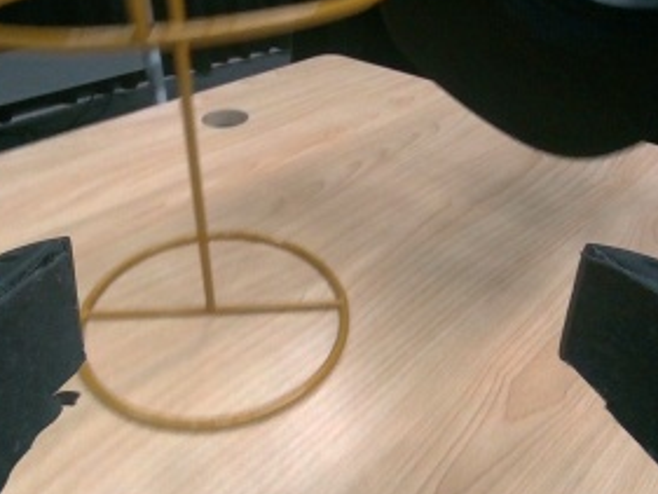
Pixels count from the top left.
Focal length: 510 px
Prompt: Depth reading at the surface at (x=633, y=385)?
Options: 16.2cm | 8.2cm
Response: 8.2cm

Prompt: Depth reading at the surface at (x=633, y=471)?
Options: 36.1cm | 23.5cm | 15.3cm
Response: 23.5cm

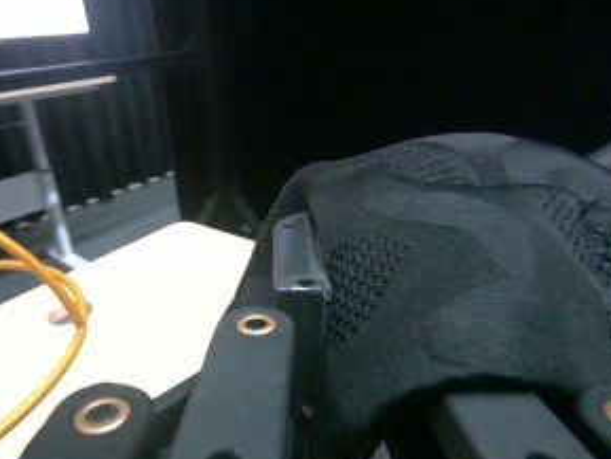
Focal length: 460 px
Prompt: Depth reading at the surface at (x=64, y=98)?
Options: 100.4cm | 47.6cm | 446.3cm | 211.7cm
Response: 211.7cm

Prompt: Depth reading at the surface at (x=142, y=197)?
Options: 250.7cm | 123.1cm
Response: 250.7cm

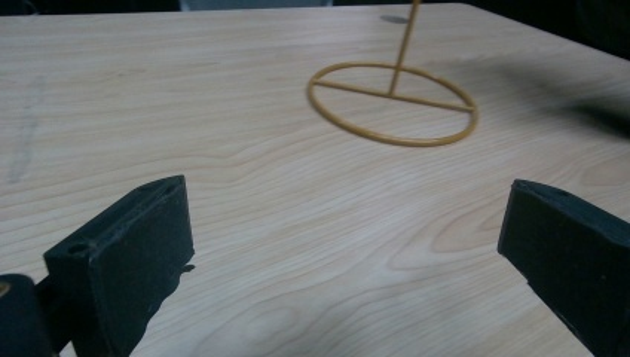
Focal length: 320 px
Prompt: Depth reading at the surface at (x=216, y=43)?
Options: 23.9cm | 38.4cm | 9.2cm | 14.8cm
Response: 38.4cm

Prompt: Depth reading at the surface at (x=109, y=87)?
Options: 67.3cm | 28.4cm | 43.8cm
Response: 28.4cm

